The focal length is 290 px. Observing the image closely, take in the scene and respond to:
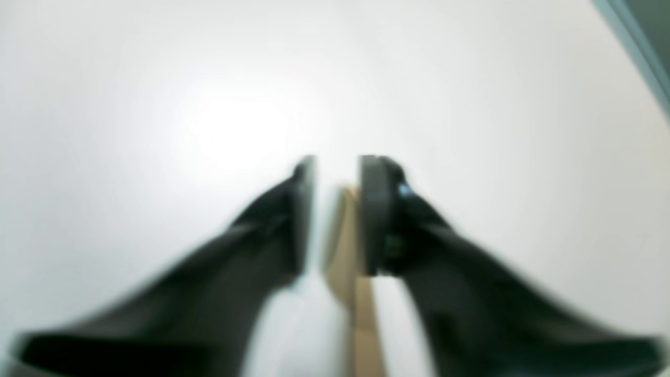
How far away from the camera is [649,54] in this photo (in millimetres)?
247

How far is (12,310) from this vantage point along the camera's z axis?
0.075 m

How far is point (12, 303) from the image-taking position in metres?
0.075
